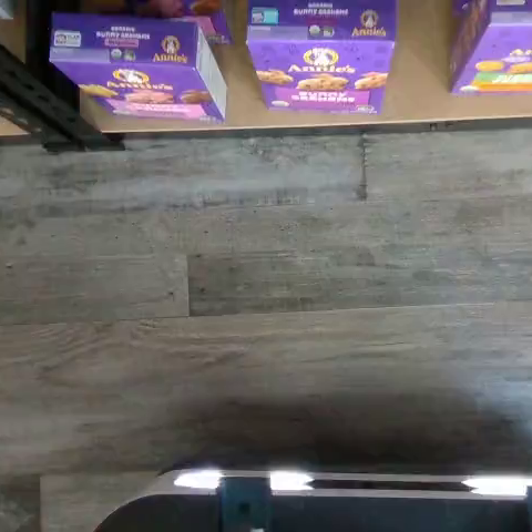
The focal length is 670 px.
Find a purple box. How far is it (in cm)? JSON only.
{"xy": [323, 54], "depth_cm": 64.7}
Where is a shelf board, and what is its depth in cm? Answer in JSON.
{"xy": [419, 99], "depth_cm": 81.9}
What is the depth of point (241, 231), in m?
0.88
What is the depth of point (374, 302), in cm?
86.8
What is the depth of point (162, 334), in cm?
87.9
